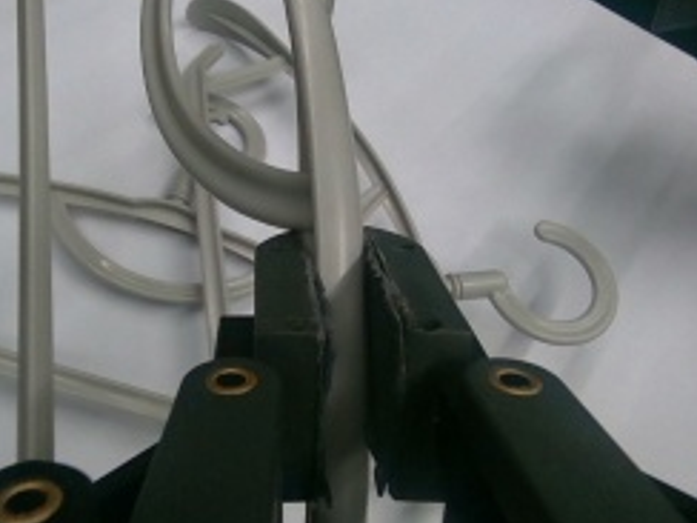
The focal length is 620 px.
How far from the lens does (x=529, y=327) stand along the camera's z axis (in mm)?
286

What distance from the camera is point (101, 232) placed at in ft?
0.943

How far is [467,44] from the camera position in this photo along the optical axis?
444mm

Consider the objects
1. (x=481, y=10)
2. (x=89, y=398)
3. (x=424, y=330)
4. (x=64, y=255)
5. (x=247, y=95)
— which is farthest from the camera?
(x=481, y=10)

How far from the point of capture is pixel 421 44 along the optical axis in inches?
16.95

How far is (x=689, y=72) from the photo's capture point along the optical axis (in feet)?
1.627

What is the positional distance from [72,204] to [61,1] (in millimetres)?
162

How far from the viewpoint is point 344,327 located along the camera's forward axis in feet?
0.269

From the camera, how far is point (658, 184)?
418 mm

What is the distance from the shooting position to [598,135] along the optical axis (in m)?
0.428

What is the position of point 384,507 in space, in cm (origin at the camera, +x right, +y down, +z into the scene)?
(1.4, 10.1, 26.2)

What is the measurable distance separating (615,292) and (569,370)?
0.152ft

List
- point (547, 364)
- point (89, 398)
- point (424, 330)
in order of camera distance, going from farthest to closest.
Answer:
point (547, 364)
point (89, 398)
point (424, 330)

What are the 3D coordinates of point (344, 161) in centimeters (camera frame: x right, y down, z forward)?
(-0.1, -1.4, 8.7)

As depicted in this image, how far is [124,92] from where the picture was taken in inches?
13.27

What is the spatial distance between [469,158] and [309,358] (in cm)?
33.5

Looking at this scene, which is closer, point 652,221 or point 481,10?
point 652,221

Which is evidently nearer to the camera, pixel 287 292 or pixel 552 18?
pixel 287 292

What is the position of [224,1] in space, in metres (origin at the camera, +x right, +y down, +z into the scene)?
(-0.075, -0.156, 0.360)

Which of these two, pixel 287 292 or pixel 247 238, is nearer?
pixel 287 292

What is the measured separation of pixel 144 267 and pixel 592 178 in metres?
0.281

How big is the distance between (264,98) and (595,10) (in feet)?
0.991

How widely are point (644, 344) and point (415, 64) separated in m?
0.220
